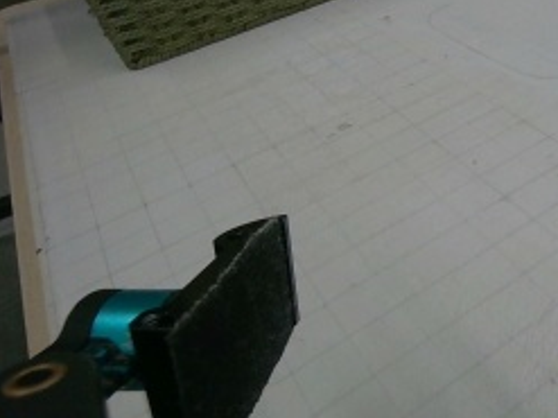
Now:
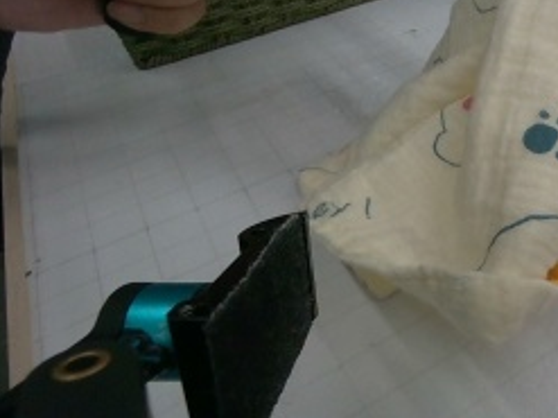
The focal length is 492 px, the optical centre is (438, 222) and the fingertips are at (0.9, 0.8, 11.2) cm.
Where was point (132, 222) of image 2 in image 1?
[131, 201]
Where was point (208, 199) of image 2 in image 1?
[201, 177]
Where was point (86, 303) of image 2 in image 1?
[92, 273]
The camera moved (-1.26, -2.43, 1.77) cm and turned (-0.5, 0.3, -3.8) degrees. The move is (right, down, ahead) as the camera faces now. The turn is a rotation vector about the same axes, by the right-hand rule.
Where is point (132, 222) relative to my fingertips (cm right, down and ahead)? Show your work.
Match in image 1: (131, 201)
Lens distortion: small
Corrected for the turn = (131, 201) rotated by (0.5, -0.3, 3.8) degrees = (129, 176)
Parallax in y = 176 - 222 = -46 px
Pixels from centre = 176 - 222 = -46 px
Depth = (focal length * move down - pixels from centre * move ahead) / parallax = (492 * (-2.43) - (-46) * 1.77) / (-46) = (-1195.56 - (-81.42)) / (-46) = -1114.14 / (-46) = 24.2 cm
Right of the camera ≈ -15.2 cm
Down from the camera ≈ 0.0 cm
From the fingertips = (right, down, depth) - fingertips = (-15.2, 0.0, 24.2) - (0.9, 0.8, 11.2) = (-16.1, -0.8, 13.0) cm
If I closed now, would that point be between the fingertips? no
